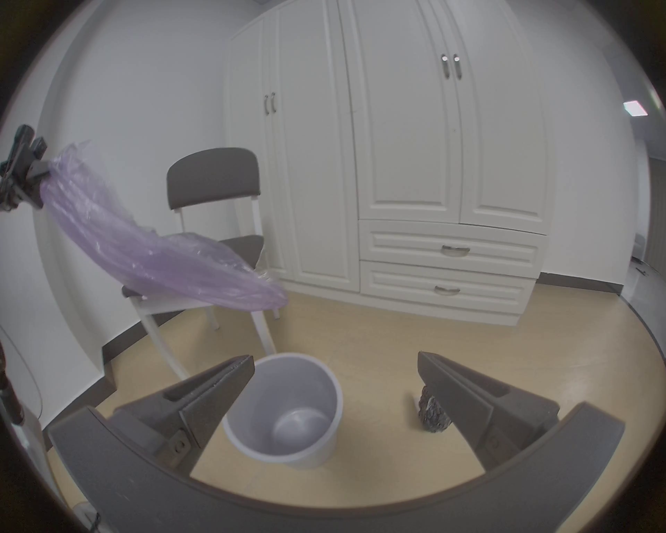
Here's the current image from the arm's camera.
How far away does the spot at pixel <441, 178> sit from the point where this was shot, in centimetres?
54.3 cm or so.
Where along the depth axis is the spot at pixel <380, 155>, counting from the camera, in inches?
23.6 in, roughly.
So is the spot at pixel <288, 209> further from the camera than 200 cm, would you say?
No
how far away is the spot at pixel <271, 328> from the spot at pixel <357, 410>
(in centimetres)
Roughly 53.3 cm in a straight line.
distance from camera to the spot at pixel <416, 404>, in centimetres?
Estimated at 42.1 cm.
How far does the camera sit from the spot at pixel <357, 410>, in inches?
17.1 in, roughly.
